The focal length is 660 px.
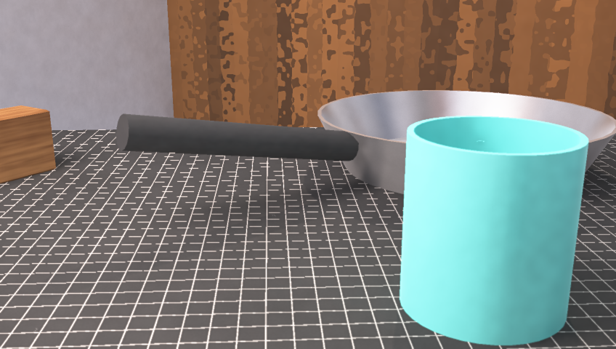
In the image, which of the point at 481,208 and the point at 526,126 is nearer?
the point at 481,208

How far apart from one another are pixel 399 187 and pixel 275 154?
10.0cm

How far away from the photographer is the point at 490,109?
2.107 feet

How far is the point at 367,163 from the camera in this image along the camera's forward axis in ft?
1.607

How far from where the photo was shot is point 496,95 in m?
0.643

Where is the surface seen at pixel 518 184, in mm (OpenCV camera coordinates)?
(85, 4, 264)

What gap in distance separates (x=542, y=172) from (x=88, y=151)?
1.484 ft

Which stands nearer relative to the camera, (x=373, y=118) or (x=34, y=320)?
(x=34, y=320)

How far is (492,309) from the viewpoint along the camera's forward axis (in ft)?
0.921

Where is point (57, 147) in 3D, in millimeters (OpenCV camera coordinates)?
(-236, -25, 618)

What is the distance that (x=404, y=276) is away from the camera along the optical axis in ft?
1.024

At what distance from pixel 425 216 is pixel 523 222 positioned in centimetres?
4.1

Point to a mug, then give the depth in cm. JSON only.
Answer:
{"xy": [490, 226], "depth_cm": 27.1}

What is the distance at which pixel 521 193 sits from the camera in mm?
265

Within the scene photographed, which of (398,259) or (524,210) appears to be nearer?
(524,210)

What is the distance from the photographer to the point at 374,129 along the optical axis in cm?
62.7

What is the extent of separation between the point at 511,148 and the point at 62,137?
1.564ft

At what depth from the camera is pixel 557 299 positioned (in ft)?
0.947
